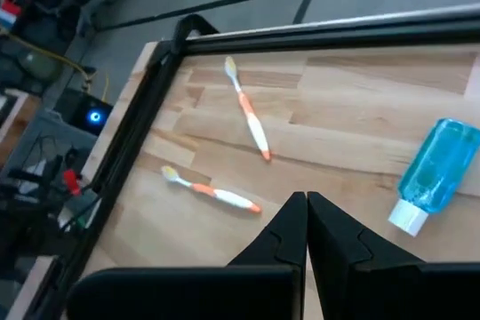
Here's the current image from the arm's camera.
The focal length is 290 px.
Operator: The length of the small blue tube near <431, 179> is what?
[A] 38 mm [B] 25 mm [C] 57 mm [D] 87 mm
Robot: [D]
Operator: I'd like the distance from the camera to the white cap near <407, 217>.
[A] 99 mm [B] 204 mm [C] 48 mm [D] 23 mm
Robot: [B]
